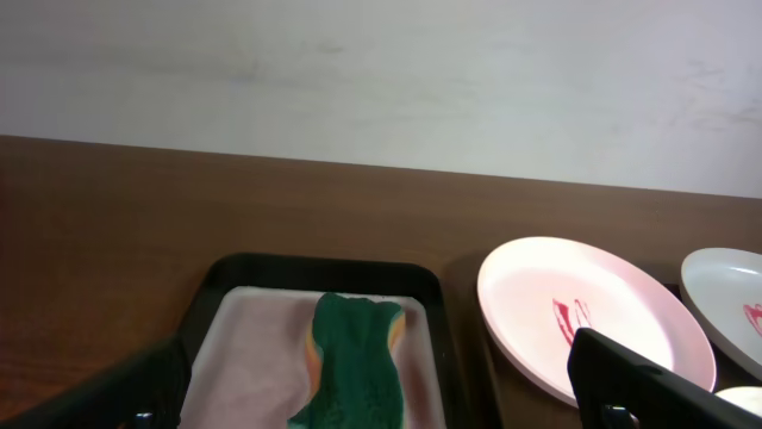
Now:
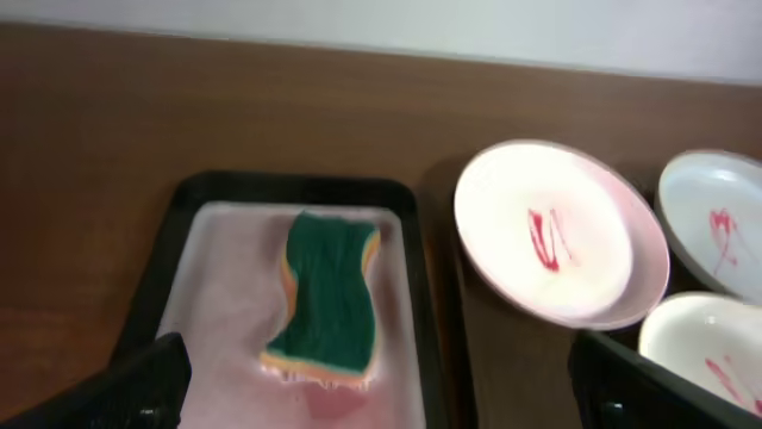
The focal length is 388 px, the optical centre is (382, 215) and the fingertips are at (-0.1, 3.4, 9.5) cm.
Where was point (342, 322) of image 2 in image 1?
[368, 398]
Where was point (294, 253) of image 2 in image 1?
[320, 329]
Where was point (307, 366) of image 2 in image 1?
out of view
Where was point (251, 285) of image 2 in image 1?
[274, 364]
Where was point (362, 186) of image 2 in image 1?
[387, 272]
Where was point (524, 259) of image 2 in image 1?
[555, 346]
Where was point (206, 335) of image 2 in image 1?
[224, 413]
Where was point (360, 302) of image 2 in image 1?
[386, 379]
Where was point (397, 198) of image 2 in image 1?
[420, 286]
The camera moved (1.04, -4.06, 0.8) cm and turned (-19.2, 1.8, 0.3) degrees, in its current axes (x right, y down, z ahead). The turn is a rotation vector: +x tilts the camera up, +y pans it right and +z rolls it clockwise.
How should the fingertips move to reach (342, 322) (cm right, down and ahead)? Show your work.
Same point in image 1: (368, 398)
Lens distortion: small
Without the rotation = (368, 398) rotated by (19.2, -1.8, -0.3) degrees = (358, 256)
Disparity in y = 256 − 322 = -66 px
Pixels from centre = 256 − 215 = 41 px
Depth = (focal length × move down − pixels from centre × move ahead) / disparity = (388 × (-4.06) − 41 × 0.8) / (-66) = (-1575.28 − 32.8) / (-66) = -1608.08 / (-66) = 24.4 cm
Right of the camera = (x − centre x) × depth / focal length = (342 − 382) × 24.4 / 388 = -2.5 cm
Down from the camera = (y − centre y) × depth / focal length = (322 − 215) × 24.4 / 388 = 6.7 cm
From the fingertips = (right, down, depth) − fingertips = (-2.5, 6.7, 24.4) − (-0.1, 3.4, 9.5) = (-2.4, 3.3, 14.9) cm
Between the fingers? no
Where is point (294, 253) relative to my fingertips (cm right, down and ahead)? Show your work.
Same point in image 1: (320, 329)
Lens distortion: small
Without the rotation = (320, 329) rotated by (19.2, -1.8, -0.3) degrees = (310, 196)
Disparity in y = 196 − 253 = -57 px
Pixels from centre = 196 − 215 = -19 px
Depth = (focal length × move down − pixels from centre × move ahead) / disparity = (388 × (-4.06) − (-19) × 0.8) / (-57) = (-1575.28 − (-15.2)) / (-57) = -1560.08 / (-57) = 27.4 cm
Right of the camera = (x − centre x) × depth / focal length = (294 − 382) × 27.4 / 388 = -6.2 cm
Down from the camera = (y − centre y) × depth / focal length = (253 − 215) × 27.4 / 388 = 2.7 cm
From the fingertips = (right, down, depth) − fingertips = (-6.2, 2.7, 27.4) − (-0.1, 3.4, 9.5) = (-6.1, -0.7, 17.9) cm
Between the fingers? no
